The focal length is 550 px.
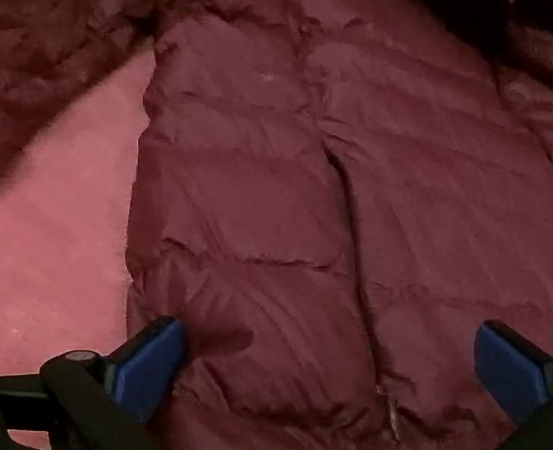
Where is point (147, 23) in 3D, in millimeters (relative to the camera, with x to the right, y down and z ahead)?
(-76, -114, 294)

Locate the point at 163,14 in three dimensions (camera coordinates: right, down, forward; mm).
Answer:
(-67, -119, 293)

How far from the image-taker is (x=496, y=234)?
231mm

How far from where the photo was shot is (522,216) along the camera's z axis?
248mm

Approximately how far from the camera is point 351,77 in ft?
0.92

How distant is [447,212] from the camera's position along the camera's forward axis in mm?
230

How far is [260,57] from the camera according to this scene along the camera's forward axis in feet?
0.89

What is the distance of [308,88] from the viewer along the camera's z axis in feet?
0.87

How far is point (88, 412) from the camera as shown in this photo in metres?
0.08

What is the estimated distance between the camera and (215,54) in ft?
0.86

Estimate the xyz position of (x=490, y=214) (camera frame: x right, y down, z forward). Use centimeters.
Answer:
(9.8, -0.4, 23.9)

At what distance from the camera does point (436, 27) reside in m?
0.38
